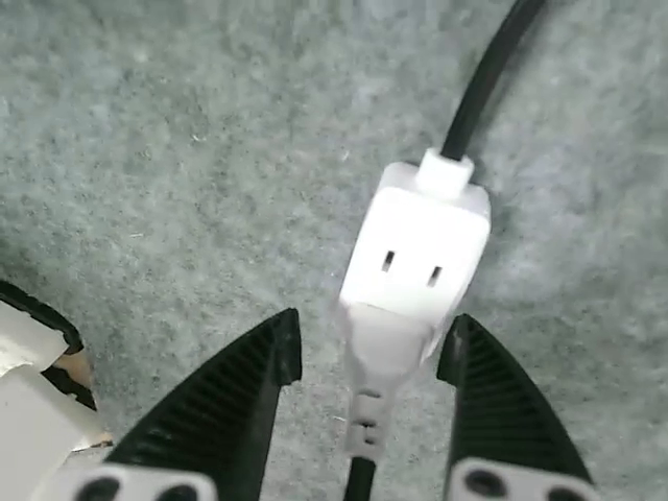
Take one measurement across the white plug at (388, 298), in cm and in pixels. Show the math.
True span ≈ 2.9 cm
Opposite edges: (343, 280), (450, 323)
Apparent span = √((450 − 343)² + (323 − 280)²) = 115 px
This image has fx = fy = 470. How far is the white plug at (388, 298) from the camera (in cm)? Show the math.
Distance = focal length × true span / apparent span = 470 × 2.9 / 115 = 11.9 cm
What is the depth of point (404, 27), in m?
0.10
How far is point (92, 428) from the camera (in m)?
0.22
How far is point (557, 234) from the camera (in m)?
0.12
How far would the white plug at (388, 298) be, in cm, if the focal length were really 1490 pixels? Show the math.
Distance = focal length × true span / apparent span = 1490 × 2.9 / 115 = 37.6 cm
